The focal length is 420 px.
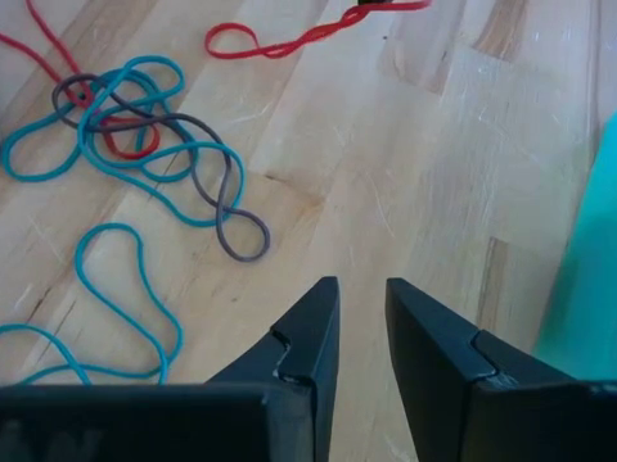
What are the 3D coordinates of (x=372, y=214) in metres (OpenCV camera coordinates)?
(0.033, -0.008, 0.211)

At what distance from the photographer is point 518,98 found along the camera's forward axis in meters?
0.25

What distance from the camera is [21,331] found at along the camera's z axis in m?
0.17

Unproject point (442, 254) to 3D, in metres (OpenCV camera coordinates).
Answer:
(0.068, 0.012, 0.207)

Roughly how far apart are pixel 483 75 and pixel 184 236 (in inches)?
8.09

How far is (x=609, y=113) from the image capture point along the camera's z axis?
0.849 ft

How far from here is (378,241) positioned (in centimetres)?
20.6

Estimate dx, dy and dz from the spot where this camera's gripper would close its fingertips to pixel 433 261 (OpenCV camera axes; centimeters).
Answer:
(4.6, -0.3, 9.7)

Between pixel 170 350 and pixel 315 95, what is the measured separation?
5.99 inches

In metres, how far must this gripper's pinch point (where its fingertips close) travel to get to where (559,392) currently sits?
0.07

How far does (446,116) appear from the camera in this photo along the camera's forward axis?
0.24m

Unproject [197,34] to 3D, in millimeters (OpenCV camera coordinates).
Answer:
(-63, -113, 243)

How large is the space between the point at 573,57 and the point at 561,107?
0.164 feet

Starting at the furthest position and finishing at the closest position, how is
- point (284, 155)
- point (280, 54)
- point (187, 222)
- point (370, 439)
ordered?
point (280, 54), point (284, 155), point (187, 222), point (370, 439)

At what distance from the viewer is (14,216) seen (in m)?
0.19

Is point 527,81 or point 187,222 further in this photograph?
point 527,81

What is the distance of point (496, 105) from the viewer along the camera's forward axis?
0.817ft

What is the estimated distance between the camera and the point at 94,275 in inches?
7.29

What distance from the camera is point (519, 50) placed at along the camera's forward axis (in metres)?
0.27

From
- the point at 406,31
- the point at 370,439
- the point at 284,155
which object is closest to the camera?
the point at 370,439

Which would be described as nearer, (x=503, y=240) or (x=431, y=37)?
(x=503, y=240)

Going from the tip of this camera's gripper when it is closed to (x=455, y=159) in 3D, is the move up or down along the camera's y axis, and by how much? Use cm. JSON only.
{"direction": "up", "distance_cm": 5.8}

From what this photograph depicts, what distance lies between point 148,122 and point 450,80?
176 mm

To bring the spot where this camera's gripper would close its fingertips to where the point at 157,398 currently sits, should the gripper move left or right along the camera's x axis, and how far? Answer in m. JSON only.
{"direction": "left", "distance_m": 0.029}

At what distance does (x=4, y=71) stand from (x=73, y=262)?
112 millimetres

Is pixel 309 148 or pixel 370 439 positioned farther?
pixel 309 148

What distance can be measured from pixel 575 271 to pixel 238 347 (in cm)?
16.2
